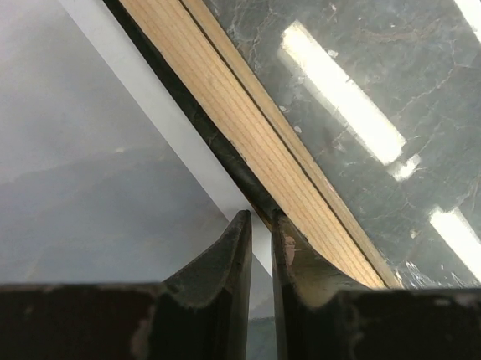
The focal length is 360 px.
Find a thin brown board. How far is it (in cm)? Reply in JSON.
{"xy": [268, 147], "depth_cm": 14.3}
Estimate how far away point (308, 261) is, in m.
0.091
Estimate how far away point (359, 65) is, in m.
0.136
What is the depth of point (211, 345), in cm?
5.1
